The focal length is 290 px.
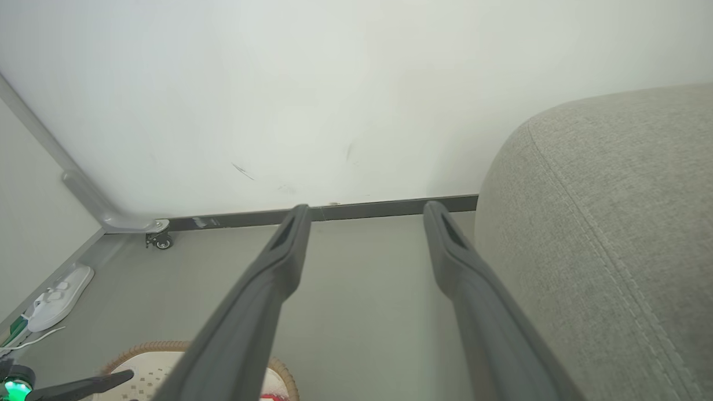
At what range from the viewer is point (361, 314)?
499 millimetres

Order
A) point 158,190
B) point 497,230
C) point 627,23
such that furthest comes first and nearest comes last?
point 158,190, point 627,23, point 497,230

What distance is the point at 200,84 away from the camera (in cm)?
51.2

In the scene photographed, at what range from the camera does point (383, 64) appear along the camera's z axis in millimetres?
456

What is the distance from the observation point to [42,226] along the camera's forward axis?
0.60m

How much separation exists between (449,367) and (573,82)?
18.44 inches

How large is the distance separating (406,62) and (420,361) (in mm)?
456

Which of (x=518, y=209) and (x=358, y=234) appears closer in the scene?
(x=518, y=209)

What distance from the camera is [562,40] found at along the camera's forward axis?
1.329 ft

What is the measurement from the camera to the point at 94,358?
522mm

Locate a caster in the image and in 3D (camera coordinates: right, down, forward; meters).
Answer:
(163,241), at (-0.503, 0.106, 0.727)

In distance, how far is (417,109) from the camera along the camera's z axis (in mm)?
499

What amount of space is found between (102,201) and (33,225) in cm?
15.2

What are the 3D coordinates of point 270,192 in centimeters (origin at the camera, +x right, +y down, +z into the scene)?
(-20.2, -1.8, 66.6)

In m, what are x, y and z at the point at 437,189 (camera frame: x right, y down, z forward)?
(0.170, -0.022, 0.610)

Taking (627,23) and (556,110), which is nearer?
(556,110)

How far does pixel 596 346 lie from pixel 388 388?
0.33 metres

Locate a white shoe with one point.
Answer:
(56, 299)

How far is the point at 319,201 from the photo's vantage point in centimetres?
66.9
